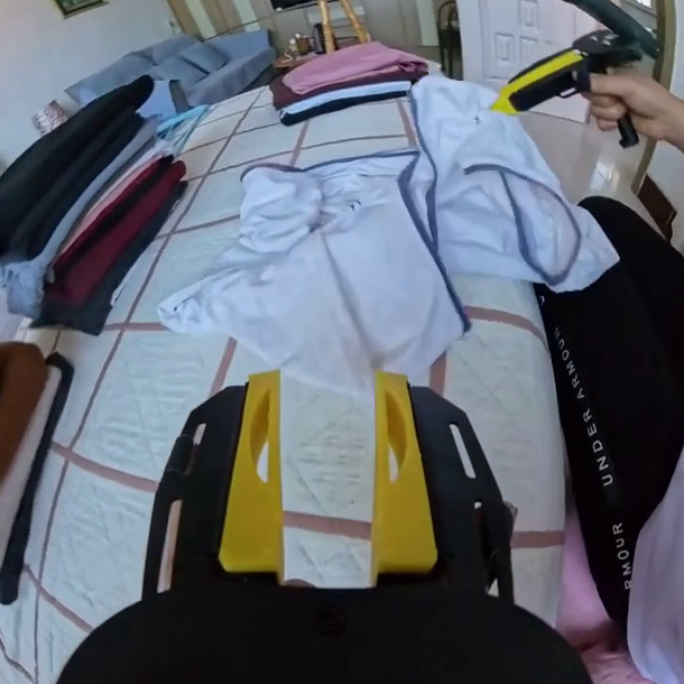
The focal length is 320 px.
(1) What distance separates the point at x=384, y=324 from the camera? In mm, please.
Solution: 288
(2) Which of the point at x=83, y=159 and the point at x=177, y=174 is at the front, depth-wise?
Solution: point at x=83, y=159
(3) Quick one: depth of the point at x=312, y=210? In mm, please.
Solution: 374
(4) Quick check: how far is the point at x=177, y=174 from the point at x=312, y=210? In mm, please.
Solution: 342
